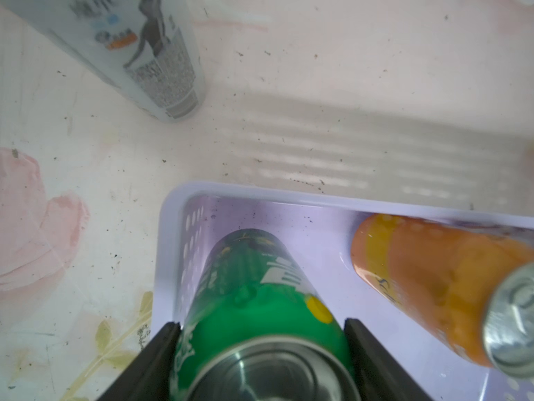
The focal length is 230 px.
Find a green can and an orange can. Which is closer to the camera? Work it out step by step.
Green can: pixel (262, 359), depth ≈ 6.4 cm
Orange can: pixel (456, 276), depth ≈ 11.7 cm
Depths: 6.4 < 11.7
Closer to the camera: green can
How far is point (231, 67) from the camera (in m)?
0.192
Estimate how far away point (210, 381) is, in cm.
6.3
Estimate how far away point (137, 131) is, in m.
0.187
